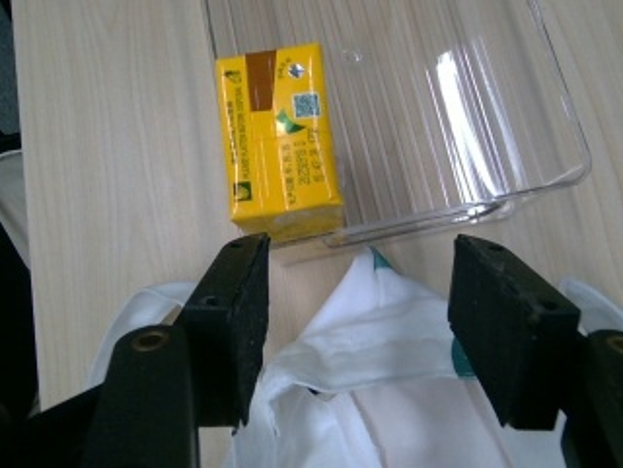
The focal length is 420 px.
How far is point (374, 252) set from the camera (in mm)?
232

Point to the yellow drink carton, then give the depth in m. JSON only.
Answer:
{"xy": [283, 141], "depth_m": 0.151}

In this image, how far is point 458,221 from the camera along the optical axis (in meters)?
0.255

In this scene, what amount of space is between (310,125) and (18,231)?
331mm

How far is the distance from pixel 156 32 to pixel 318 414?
26.8 centimetres

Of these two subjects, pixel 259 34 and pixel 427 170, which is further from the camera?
pixel 259 34

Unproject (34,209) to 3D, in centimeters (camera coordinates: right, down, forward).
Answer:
(-17.7, -1.6, 27.2)

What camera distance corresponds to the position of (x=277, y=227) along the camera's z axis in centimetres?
16.2

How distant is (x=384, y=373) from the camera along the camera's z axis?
178 millimetres

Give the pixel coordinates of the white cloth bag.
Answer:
[374, 389]

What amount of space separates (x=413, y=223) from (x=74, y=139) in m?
0.225

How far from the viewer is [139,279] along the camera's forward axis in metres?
0.260

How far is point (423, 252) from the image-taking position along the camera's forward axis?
25.3 cm

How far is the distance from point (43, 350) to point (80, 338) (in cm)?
2.3

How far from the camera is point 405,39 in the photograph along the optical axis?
0.919 feet

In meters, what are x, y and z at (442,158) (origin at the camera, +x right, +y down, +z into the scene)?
(0.082, -0.047, 0.263)

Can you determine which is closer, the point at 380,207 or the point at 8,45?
the point at 380,207

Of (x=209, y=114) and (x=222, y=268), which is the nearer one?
(x=222, y=268)

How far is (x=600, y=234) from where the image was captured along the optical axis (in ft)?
0.820
